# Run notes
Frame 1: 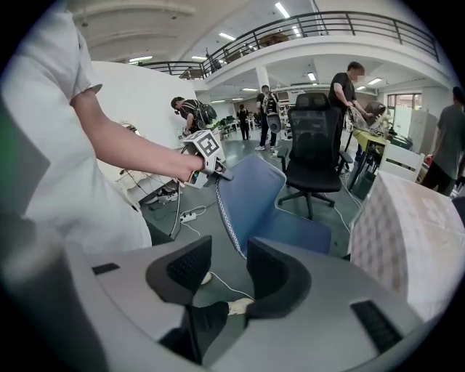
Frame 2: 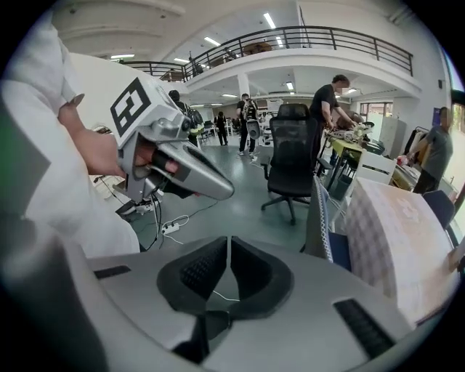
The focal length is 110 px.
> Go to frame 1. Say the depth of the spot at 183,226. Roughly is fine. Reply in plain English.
The spot at 183,226 lies at roughly 1.3 metres from the camera.
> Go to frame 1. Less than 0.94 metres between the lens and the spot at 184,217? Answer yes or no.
No
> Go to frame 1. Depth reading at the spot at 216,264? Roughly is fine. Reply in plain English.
Along the camera's viewing axis, the spot at 216,264 is 0.9 metres out.
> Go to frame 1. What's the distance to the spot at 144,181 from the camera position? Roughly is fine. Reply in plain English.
The estimated depth of the spot at 144,181 from the camera is 1.8 metres.
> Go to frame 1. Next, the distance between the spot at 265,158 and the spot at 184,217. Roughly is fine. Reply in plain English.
A string stretched from the spot at 265,158 to the spot at 184,217 would measure 2.1 metres.
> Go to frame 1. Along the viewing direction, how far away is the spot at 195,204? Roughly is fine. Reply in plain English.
The spot at 195,204 lies at roughly 1.6 metres from the camera.
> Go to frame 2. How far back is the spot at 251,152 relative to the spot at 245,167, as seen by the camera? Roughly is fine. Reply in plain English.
How much farther the spot at 251,152 is than the spot at 245,167 from the camera: 0.8 metres.
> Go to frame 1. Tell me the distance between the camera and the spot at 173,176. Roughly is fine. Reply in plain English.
From the look of it, the spot at 173,176 is 0.3 metres from the camera.
